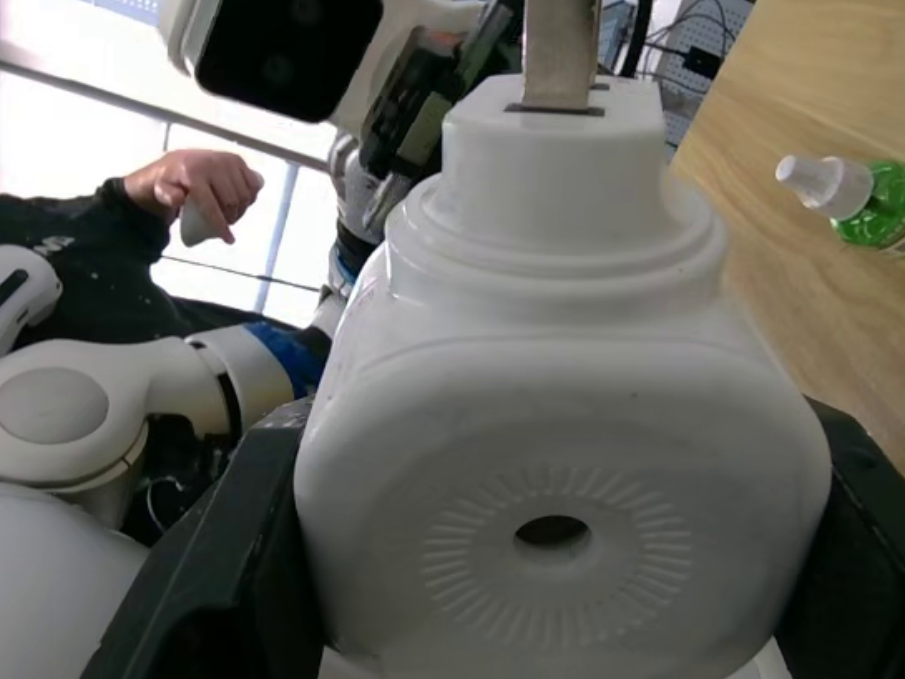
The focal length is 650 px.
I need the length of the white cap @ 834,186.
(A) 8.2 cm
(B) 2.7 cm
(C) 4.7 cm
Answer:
C
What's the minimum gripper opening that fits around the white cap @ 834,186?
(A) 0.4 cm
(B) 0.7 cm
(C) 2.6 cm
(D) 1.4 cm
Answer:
C
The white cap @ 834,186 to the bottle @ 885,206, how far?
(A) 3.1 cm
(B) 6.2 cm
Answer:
A
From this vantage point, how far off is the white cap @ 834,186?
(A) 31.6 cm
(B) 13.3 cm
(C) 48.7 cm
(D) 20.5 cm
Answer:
A
